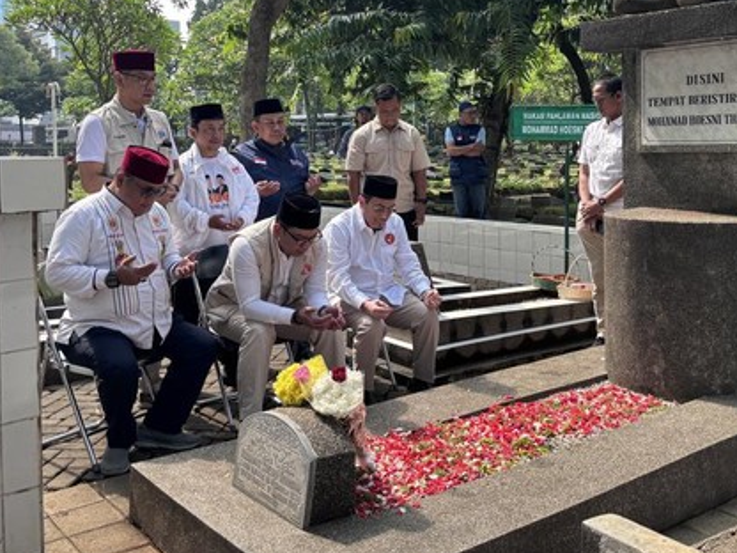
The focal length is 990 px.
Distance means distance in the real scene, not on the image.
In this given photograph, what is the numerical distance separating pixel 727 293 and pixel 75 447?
3.63 meters

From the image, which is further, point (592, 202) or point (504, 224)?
point (504, 224)

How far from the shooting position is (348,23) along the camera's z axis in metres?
13.4

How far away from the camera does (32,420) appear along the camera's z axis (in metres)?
3.18

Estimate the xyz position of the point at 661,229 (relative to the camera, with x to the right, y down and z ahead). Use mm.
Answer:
(1612, -258, 5343)

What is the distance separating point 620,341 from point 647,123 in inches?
55.1

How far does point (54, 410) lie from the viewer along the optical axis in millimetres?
6236

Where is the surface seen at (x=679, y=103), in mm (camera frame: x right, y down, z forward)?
(1867, -1038, 5828)

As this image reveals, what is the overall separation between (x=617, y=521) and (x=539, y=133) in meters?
6.74

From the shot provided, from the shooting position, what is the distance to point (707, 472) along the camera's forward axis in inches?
173

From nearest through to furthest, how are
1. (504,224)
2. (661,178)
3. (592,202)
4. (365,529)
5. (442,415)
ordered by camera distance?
1. (365,529)
2. (442,415)
3. (661,178)
4. (592,202)
5. (504,224)

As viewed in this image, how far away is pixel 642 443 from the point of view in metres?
4.47

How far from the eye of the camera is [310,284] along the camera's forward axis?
566 centimetres

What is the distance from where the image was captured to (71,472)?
5.12 m

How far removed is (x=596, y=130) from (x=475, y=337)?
6.42 feet

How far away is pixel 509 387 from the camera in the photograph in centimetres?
559

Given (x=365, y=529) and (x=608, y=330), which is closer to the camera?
(x=365, y=529)

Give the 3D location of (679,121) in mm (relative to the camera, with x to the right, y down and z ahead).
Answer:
(1871, -934, 5843)

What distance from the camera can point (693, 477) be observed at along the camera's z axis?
433 centimetres

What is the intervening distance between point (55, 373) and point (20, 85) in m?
70.2

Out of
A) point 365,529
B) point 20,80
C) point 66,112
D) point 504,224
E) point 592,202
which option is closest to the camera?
point 365,529

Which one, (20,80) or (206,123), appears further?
(20,80)

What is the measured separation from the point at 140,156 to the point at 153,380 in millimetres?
1826
